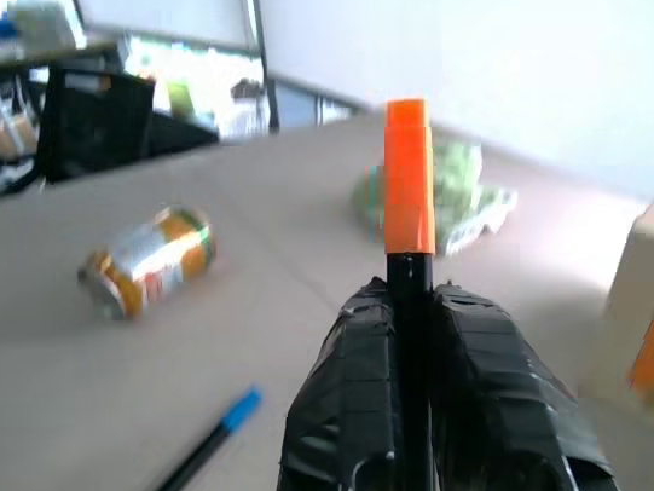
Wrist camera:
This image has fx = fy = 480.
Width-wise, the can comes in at 67 mm.
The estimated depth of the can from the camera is 394 mm.
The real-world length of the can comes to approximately 120 mm.
